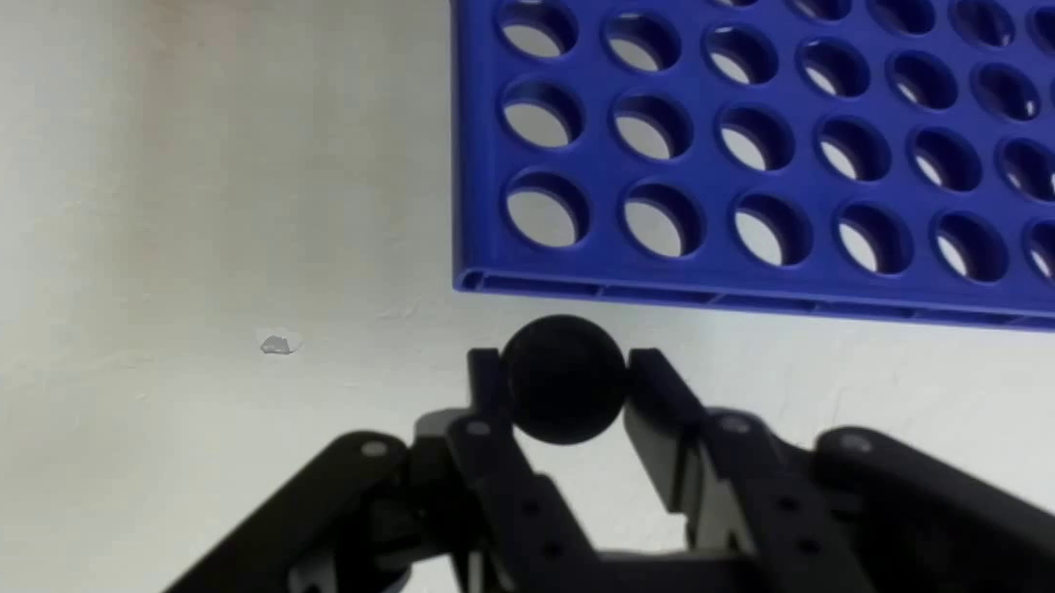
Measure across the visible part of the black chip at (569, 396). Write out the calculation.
Real size ≈ 3.0 cm
Opposite edges: (553, 315), (579, 443)
Apparent size = sqrt((579 - 553)^2 + (443 - 315)^2) = 131 px
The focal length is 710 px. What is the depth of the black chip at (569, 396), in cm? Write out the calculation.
Distance = focal length * real size / apparent size = 710 * 3.0 / 131 = 16.3 cm
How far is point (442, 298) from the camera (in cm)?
34.0
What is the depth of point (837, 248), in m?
0.19
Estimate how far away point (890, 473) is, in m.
0.11
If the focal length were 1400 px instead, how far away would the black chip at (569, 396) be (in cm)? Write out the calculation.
Distance = focal length * real size / apparent size = 1400 * 3.0 / 131 = 32.1 cm
